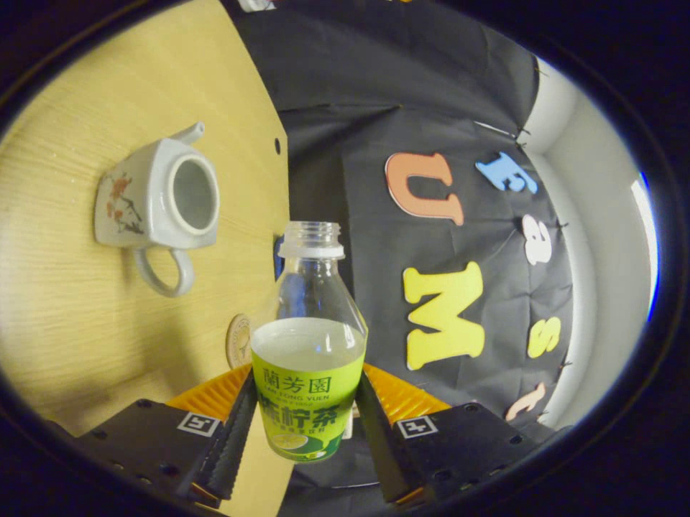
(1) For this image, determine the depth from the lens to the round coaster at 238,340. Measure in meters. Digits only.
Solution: 0.297
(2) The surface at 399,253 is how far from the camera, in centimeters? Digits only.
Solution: 71.8
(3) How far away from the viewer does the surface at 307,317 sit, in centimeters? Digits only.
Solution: 10.2
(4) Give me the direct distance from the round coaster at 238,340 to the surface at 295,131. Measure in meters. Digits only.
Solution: 0.913
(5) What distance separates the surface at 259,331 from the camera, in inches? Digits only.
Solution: 4.0
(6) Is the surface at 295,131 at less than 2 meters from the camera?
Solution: yes
